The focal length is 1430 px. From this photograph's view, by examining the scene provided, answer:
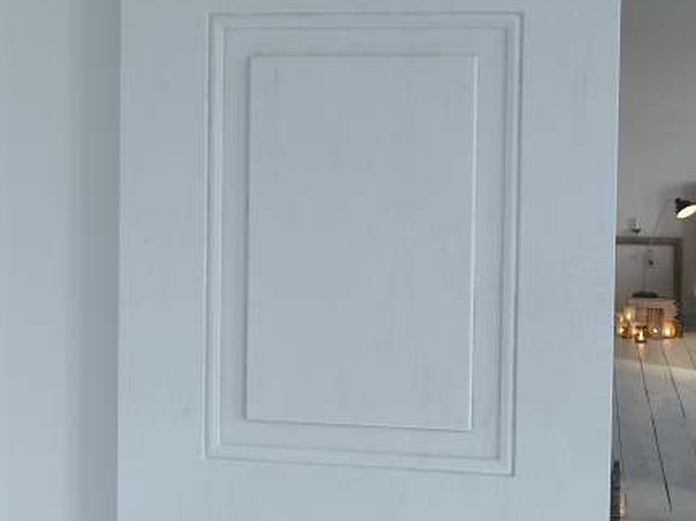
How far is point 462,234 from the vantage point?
1.87m

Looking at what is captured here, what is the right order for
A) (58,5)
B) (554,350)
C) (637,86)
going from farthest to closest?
(637,86) > (58,5) > (554,350)

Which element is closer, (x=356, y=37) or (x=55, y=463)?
(x=356, y=37)

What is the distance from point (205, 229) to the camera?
194 cm

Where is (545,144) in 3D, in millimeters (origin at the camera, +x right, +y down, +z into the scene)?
(254, -150, 1848)

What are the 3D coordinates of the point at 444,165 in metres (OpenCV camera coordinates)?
(0.13, -0.13, 1.87)

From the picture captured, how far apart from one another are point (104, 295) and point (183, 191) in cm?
22

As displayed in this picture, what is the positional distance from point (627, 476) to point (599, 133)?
4071 mm

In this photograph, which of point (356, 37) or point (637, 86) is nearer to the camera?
point (356, 37)

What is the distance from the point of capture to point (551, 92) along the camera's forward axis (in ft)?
6.04

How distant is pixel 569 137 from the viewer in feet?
6.04

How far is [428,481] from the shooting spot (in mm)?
1911

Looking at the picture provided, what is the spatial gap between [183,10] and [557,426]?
2.44ft

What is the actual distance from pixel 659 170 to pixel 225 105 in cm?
874

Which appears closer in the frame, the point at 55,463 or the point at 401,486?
the point at 401,486

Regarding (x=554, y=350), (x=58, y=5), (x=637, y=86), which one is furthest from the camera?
(x=637, y=86)

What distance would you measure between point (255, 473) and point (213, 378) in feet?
0.46

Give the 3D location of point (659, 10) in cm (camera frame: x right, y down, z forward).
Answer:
(223, -179, 1022)

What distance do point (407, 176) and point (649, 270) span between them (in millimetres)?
8759

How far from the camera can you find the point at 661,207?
10.3m

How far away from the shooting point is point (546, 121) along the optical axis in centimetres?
184

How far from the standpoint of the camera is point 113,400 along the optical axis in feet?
6.74

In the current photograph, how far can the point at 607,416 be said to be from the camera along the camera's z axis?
73.4 inches
